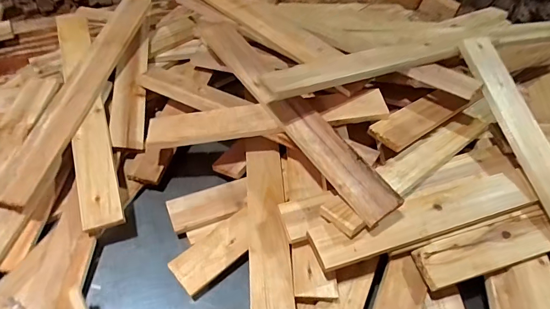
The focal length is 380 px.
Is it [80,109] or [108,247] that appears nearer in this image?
[108,247]

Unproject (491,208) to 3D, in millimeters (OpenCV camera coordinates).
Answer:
(328, 81, 570)

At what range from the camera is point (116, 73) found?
74.8cm

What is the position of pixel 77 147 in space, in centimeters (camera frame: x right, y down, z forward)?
(-32.9, -1.2, 62.7)

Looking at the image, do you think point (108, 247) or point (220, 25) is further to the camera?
point (220, 25)

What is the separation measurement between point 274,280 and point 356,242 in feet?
0.408

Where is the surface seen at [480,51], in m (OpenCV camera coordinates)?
(0.363, -0.182, 0.664)

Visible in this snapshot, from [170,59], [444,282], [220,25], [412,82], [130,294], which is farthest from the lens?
[170,59]

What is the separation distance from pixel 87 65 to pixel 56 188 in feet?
0.793

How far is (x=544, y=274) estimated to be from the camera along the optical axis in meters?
0.536

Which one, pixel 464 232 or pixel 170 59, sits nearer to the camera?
pixel 464 232

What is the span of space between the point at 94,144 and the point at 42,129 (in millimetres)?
86

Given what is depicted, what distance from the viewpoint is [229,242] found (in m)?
0.588

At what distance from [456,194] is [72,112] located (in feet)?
2.136

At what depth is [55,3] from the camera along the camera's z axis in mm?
1792

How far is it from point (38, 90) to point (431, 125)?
706 mm

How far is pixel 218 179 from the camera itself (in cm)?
72.3

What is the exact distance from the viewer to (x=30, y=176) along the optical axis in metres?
0.579

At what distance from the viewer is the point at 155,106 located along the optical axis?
0.803 metres

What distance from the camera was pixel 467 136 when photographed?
25.57 inches

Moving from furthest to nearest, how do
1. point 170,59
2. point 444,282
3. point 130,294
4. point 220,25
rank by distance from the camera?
point 170,59, point 220,25, point 130,294, point 444,282

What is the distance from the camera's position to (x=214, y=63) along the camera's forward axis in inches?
31.33

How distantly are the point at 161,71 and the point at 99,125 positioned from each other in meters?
0.173
